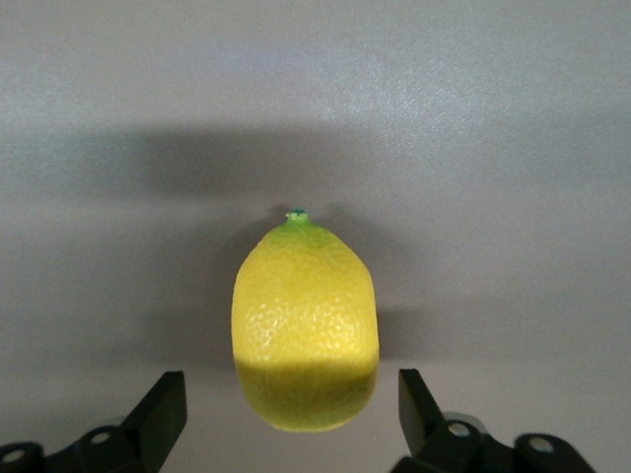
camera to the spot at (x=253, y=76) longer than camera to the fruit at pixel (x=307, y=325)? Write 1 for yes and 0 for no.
1
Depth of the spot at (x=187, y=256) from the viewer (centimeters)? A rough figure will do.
18 centimeters
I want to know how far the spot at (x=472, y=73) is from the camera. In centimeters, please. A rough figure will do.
16 centimeters
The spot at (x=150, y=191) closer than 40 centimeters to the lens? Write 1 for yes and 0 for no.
1
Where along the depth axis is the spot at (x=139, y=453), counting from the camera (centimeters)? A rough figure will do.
11 centimeters
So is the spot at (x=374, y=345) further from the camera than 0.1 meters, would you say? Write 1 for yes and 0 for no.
1
